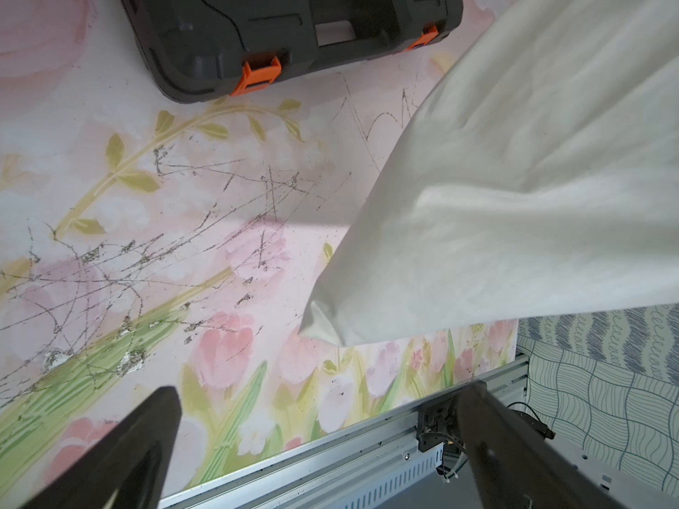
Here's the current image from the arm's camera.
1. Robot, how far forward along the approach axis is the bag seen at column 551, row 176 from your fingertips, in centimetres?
About 8 cm.
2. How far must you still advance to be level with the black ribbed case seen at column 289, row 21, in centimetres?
About 22 cm.
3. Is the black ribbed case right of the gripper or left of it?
Left.
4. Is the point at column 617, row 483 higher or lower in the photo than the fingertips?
Lower.
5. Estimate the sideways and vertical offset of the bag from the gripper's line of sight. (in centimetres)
Right: 11 cm, up: 4 cm.
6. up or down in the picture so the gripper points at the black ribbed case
Up.
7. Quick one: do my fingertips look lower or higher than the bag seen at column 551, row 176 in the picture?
Lower.
